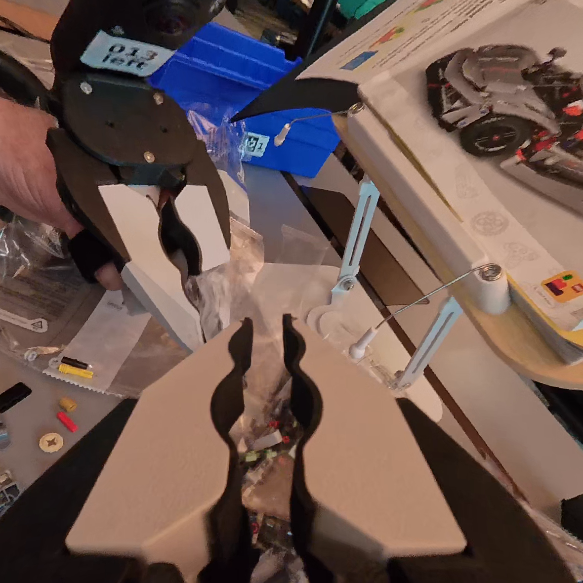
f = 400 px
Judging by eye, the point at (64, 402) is two hundred thirty-nine millimetres from the camera.
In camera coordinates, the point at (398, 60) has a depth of four hundred three millimetres.
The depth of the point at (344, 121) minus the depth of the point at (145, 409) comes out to three hundred one millimetres.
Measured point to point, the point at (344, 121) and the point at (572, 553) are three hundred sixty-seven millimetres apart.
